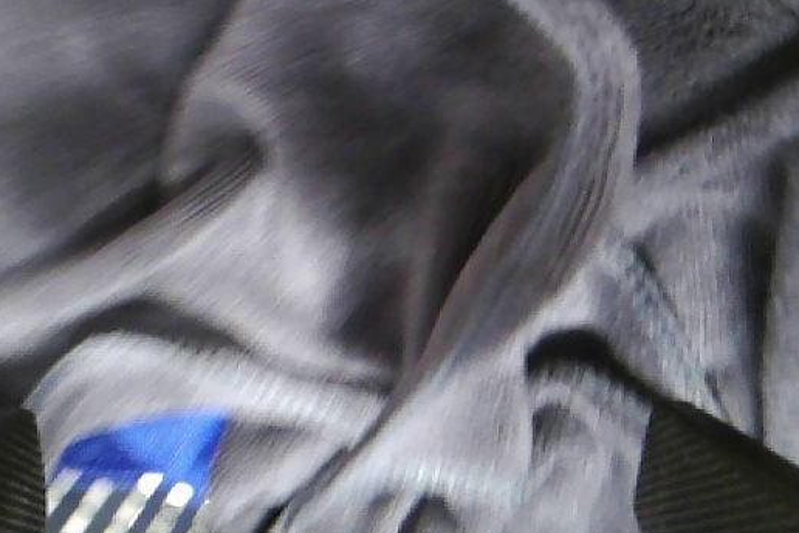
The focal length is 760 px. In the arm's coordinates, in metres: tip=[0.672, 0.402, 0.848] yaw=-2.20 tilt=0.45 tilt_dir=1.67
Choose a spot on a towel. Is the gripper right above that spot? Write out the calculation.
Towel: at (360, 202)
Where the gripper would land: (437, 240)
Error right in the picture ≈ -0.018 m
Error up in the picture ≈ 0.006 m
Picture right, in the arm's axes = (cos(yaw), sin(yaw)) = (cos(-2.20), sin(-2.20)) = (-0.589, -0.808)
Picture up, in the arm's axes = (-sin(yaw), cos(yaw)) = (0.808, -0.589)
Move = error right × picture right + error up × picture up = -0.018 × (-0.589, -0.808) + 0.006 × (0.808, -0.589) = (0.015, 0.011) m
Target = tip + move = (0.672, 0.402) + (0.015, 0.011) = (0.687, 0.413) m
Length of the move = √(0.015² + 0.011²) = 0.019 m
Lined up (within 0.02 m)? 0.019 < 0.02, so yes
